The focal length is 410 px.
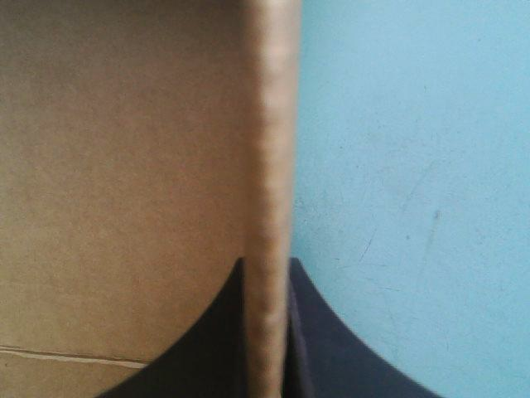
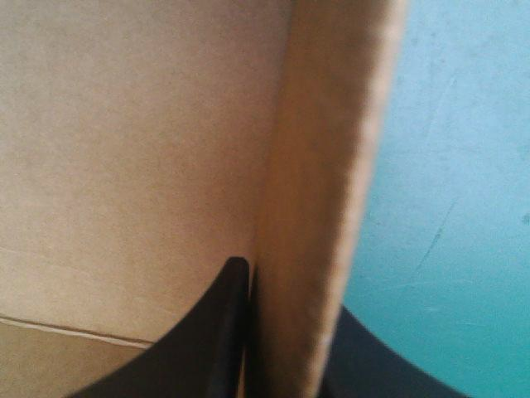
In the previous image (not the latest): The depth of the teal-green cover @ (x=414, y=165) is 43.4 cm.
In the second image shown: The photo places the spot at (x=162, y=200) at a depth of 17.8 cm.
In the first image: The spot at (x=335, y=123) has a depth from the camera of 46.0 cm.
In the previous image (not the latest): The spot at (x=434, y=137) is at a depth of 44.1 cm.
